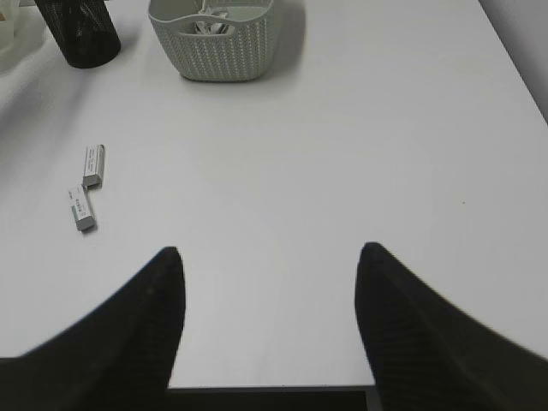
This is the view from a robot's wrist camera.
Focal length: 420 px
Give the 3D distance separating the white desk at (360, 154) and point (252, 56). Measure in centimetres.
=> 17.6
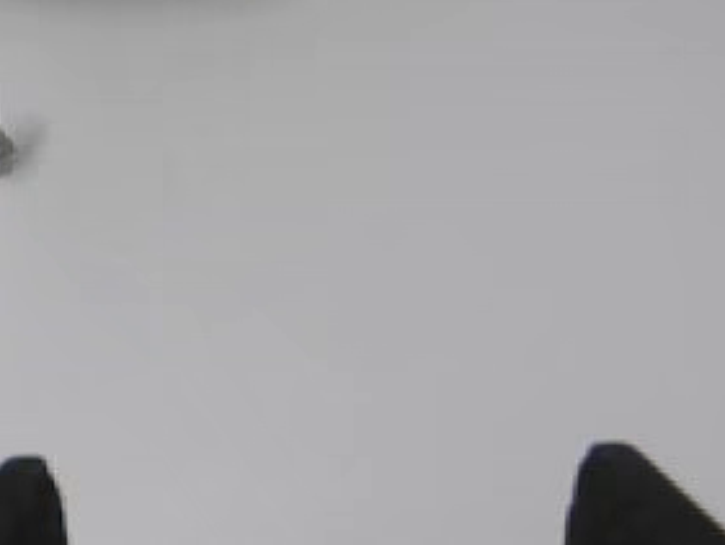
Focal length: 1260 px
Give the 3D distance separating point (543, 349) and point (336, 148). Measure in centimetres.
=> 11.3
